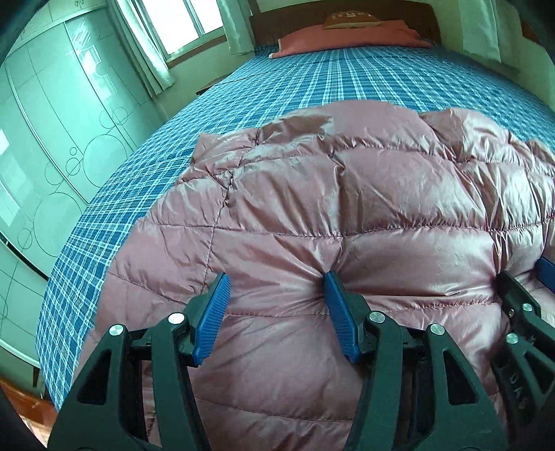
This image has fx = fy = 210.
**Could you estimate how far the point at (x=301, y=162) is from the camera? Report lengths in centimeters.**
Roughly 14.1 cm.

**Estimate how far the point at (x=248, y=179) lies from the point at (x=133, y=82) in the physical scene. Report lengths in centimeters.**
Roughly 251.7 cm.

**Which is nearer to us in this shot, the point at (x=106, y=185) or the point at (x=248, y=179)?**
The point at (x=248, y=179).

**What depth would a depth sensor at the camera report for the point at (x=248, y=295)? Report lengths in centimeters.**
Roughly 11.0 cm.

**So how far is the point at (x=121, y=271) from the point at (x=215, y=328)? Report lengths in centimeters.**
Roughly 9.2 cm.

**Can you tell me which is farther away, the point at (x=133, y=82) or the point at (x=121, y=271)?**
The point at (x=133, y=82).

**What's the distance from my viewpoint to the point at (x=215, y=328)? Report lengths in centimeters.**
Roughly 8.3 cm.

